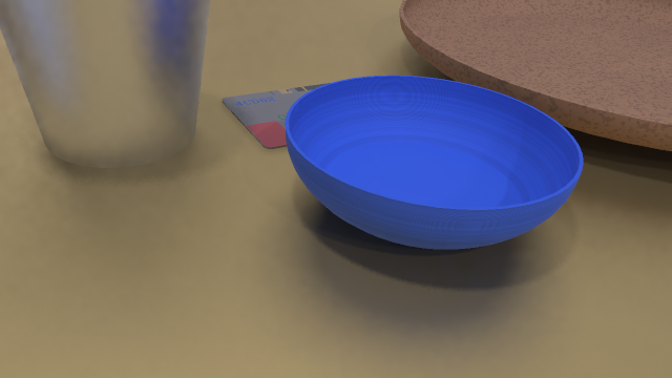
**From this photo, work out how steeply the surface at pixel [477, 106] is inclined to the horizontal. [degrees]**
75 deg.

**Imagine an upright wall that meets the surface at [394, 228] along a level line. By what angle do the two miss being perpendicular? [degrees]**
64 deg.

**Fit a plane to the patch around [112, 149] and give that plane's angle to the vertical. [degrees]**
8 deg.

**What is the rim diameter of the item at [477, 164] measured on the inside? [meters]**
0.098 meters.

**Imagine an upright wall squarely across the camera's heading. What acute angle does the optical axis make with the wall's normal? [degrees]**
31 deg.

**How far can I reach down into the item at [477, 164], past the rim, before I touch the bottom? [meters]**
0.024 meters.

